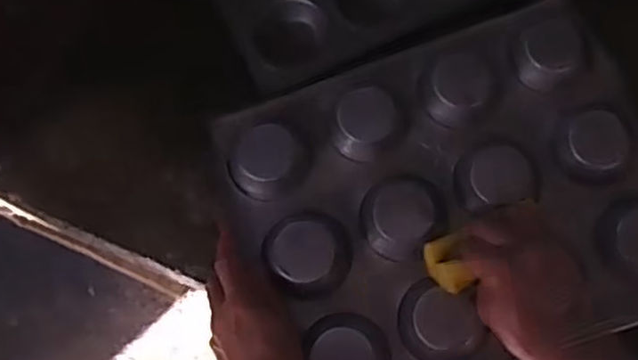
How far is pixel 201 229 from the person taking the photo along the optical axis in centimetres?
60.6

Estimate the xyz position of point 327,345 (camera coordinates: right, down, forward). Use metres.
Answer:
(0.006, 0.120, 0.494)

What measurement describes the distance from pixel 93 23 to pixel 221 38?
0.109 m

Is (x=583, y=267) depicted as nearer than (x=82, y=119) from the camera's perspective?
Yes

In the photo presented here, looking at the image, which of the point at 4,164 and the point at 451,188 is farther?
the point at 4,164

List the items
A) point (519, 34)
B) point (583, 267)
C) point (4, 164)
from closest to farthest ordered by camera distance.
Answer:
point (583, 267), point (519, 34), point (4, 164)

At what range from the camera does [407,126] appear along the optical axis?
551 millimetres

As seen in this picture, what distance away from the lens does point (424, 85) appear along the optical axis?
0.555 metres

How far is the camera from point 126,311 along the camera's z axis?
1.351 meters

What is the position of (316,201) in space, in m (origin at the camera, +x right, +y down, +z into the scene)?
(-0.001, 0.017, 0.539)

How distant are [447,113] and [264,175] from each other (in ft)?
0.506

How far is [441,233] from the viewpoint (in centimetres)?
50.7

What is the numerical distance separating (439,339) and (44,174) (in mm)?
366

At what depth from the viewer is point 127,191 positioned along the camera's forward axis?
23.81 inches

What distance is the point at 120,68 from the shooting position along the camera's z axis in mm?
620

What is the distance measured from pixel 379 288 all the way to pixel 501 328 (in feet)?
0.345

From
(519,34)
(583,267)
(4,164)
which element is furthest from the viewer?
(4,164)

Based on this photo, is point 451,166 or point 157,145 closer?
point 451,166

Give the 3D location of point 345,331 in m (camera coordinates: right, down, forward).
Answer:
(0.020, 0.110, 0.495)

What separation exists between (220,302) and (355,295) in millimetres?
101

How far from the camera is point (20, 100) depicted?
590 mm

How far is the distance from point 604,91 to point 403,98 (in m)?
0.164

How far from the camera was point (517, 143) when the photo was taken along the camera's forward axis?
53.1 centimetres
